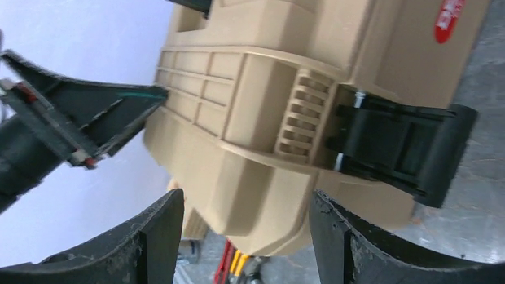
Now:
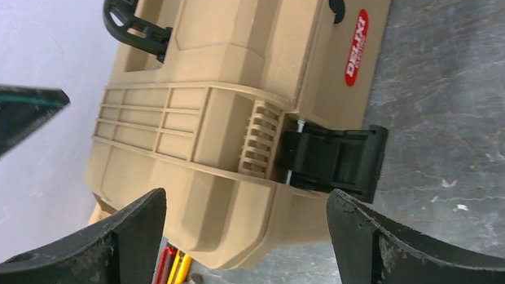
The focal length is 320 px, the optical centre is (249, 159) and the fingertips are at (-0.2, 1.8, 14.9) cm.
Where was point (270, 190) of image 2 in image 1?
[310, 178]
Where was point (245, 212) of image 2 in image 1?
[279, 201]
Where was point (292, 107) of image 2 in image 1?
[344, 77]
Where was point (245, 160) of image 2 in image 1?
[282, 141]
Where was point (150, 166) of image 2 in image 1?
[190, 139]
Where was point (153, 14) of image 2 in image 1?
out of view
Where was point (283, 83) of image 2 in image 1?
[336, 46]
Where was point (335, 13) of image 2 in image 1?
out of view
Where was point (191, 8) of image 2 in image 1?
out of view
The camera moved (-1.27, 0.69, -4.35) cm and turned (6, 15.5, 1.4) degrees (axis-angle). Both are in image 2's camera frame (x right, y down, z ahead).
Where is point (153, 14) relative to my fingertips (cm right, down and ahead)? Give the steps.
Same point in image 1: out of view, so can't triangulate
Estimated depth ≈ 32.4 cm
Right of the camera = (x - centre x) × depth / focal length = (153 - 249) × 32.4 / 320 = -9.7 cm
Down from the camera = (y - centre y) × depth / focal length = (14 - 159) × 32.4 / 320 = -14.7 cm
Offset = (right, down, depth) - fingertips = (-9.7, -14.7, 32.4) - (-0.2, 1.8, 14.9) = (-9.5, -16.5, 17.5) cm
Between the fingers? no
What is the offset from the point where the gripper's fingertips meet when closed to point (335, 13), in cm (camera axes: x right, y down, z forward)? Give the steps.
Same point in image 1: out of view, so can't triangulate
Estimated depth ≈ 23.2 cm
Right of the camera = (x - centre x) × depth / focal length = (335 - 249) × 23.2 / 320 = 6.2 cm
Down from the camera = (y - centre y) × depth / focal length = (13 - 159) × 23.2 / 320 = -10.6 cm
Offset = (right, down, depth) - fingertips = (6.2, -10.6, 23.2) - (-0.2, 1.8, 14.9) = (6.4, -12.4, 8.3) cm
Between the fingers? no
